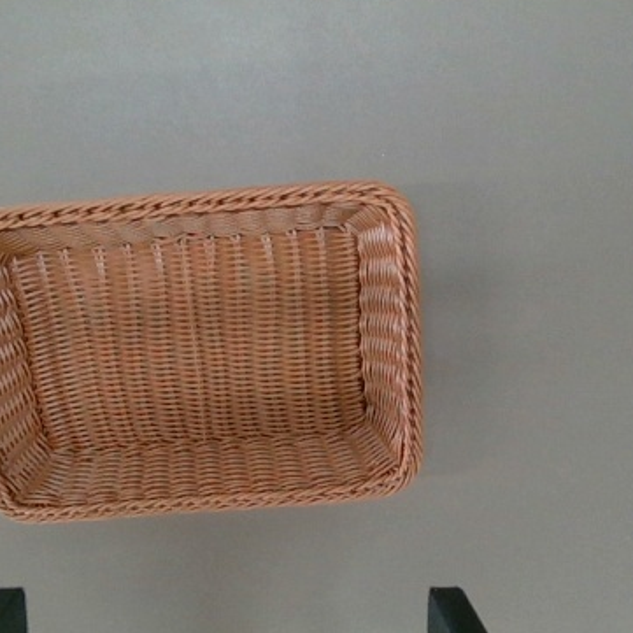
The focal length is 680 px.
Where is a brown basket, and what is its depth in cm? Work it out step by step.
Pixel: (202, 351)
Endpoints: (169, 196), (192, 509)
Apparent size = √((192 − 169)² + (509 − 196)²) = 314 px
Actual size ≈ 23.7 cm
Depth = focal length × actual size ÷ apparent size = 680 × 23.7 ÷ 314 = 51.3 cm
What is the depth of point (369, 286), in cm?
52.5
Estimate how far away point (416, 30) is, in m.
0.49
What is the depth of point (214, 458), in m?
0.56
